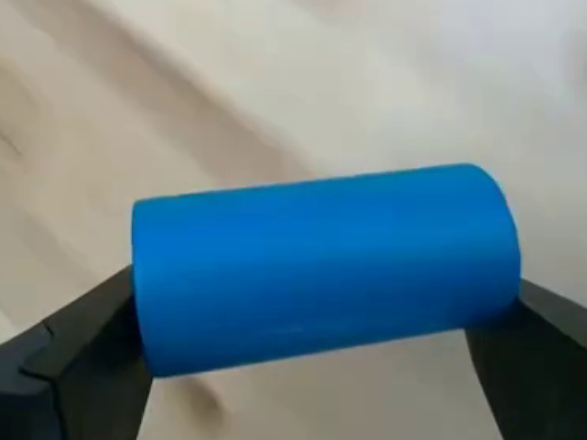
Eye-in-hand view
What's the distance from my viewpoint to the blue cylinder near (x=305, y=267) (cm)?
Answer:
Roughly 8.1 cm
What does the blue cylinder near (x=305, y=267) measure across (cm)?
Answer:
Roughly 2.8 cm
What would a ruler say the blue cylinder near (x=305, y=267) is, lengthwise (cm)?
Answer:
Roughly 6.3 cm
